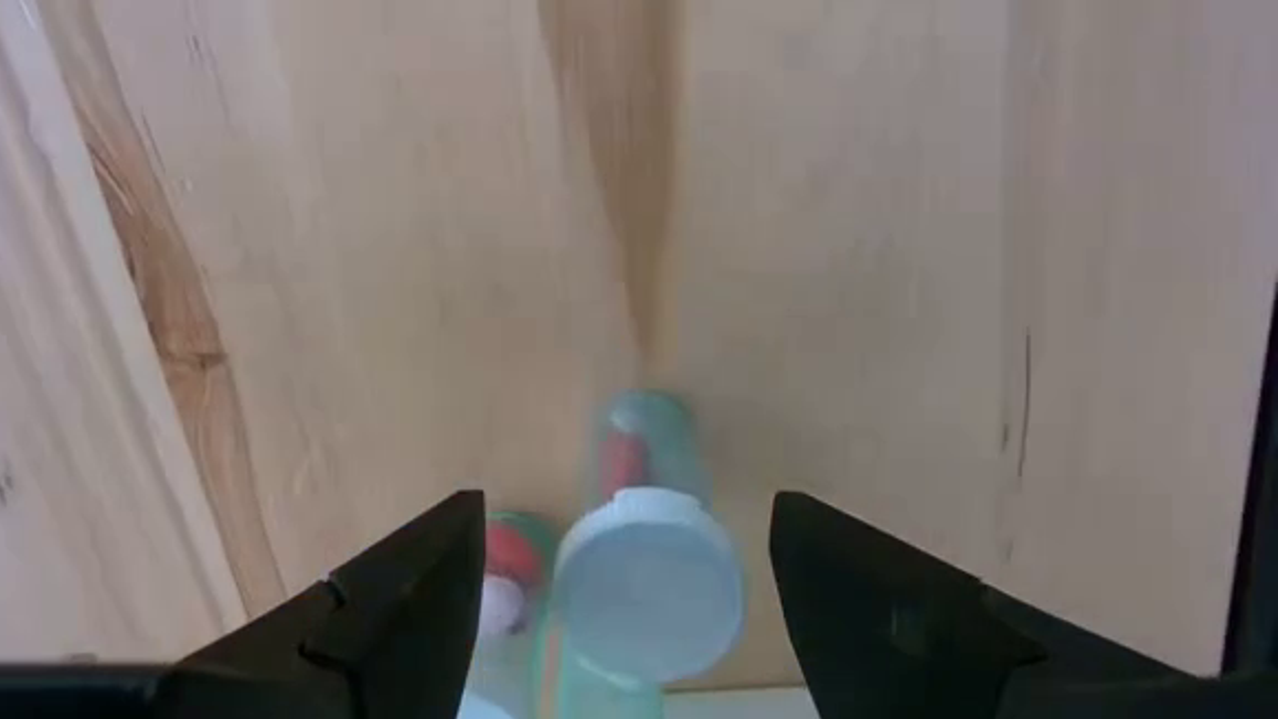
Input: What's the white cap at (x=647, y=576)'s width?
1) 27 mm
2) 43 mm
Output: 1
